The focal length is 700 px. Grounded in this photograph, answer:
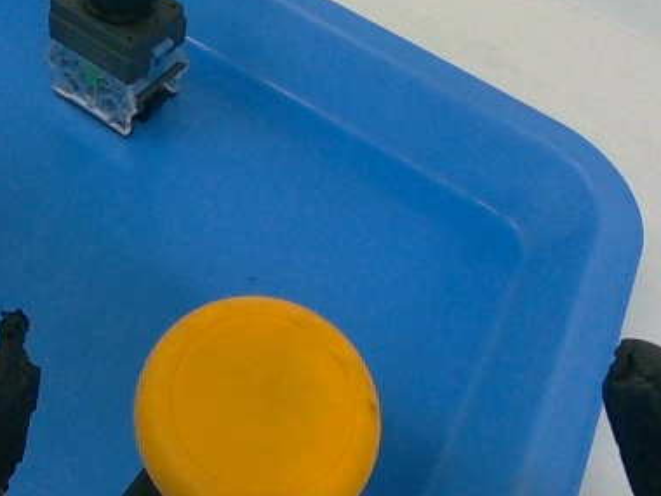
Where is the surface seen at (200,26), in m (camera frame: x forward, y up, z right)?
(0.247, 0.081, -0.047)

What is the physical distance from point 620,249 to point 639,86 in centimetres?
14.1

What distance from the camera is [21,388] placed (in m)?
0.091

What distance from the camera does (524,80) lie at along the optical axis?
0.978 ft

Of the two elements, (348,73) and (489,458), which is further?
(348,73)

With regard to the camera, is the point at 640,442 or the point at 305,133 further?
the point at 305,133

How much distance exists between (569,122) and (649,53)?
83 mm

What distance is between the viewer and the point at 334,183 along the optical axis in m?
0.233

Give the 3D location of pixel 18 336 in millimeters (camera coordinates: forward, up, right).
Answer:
(90, -12, -42)

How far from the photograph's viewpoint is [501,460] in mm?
172

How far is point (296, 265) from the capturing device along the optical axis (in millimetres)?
212

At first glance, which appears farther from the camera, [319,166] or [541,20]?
[541,20]

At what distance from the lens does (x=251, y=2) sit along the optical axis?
0.236 meters

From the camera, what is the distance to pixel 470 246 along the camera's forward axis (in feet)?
0.767

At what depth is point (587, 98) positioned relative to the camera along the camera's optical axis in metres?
0.303

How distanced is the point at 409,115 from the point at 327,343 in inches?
5.56

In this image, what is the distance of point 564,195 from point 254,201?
0.321 ft

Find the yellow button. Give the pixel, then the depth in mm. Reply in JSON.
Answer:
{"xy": [258, 420], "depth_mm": 103}
